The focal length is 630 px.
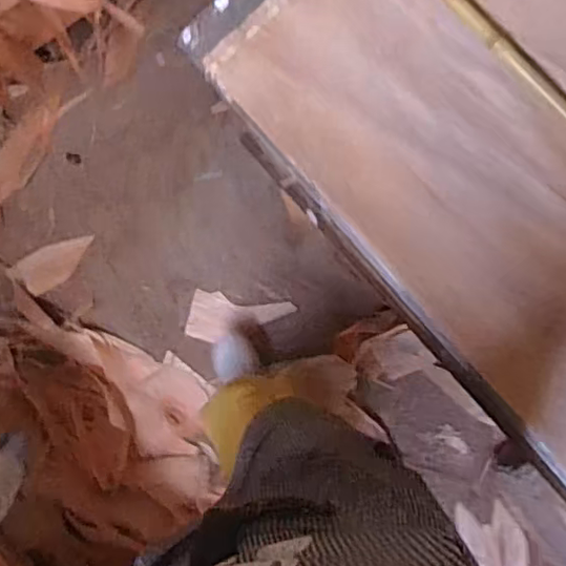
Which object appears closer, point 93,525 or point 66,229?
point 93,525

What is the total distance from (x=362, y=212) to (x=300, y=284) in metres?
0.743

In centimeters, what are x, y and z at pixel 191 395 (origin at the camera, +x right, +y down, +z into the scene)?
(-20.7, 25.4, 138.9)

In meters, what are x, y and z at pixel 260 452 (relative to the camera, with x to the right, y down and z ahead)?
(-0.027, 0.200, 0.731)

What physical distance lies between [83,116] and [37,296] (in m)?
0.438

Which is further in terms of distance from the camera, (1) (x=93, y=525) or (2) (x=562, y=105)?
(1) (x=93, y=525)

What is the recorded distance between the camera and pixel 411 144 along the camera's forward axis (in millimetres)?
686

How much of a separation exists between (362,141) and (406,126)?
0.048 metres

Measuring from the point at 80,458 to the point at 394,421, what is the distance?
693mm

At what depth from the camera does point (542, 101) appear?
2.183 ft

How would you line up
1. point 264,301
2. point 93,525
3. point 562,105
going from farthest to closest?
point 264,301 → point 93,525 → point 562,105

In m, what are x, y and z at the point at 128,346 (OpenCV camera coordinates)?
(-0.353, 0.144, 1.401)

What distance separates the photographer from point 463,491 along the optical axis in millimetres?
1364

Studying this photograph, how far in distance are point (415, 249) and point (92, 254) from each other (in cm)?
96.0

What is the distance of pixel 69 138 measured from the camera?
4.826 ft

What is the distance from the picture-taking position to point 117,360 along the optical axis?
1386mm

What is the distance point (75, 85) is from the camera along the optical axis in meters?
1.434

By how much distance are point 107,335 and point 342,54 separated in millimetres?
930

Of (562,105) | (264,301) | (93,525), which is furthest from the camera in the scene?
(264,301)

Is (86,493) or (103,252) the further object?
(103,252)

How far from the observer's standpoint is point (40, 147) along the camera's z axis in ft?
4.810

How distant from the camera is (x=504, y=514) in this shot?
137.7 cm

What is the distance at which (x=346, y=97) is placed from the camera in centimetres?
68.7
